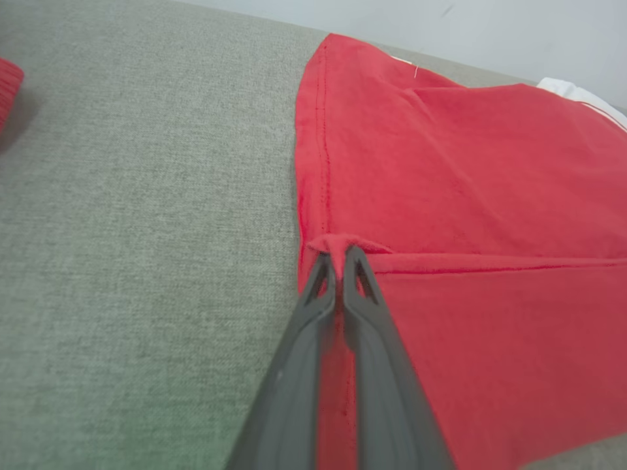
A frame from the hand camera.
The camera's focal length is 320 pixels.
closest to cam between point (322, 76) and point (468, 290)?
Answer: Point (468, 290).
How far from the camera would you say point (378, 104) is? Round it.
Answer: Approx. 20 centimeters.
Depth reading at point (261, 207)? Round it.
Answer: Approx. 15 centimeters.
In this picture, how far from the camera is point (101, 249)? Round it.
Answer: Approx. 12 centimeters.
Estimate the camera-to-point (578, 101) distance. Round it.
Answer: Approx. 28 centimeters.
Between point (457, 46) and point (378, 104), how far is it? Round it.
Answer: Approx. 36 centimeters.
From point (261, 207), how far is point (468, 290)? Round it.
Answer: Approx. 10 centimeters.
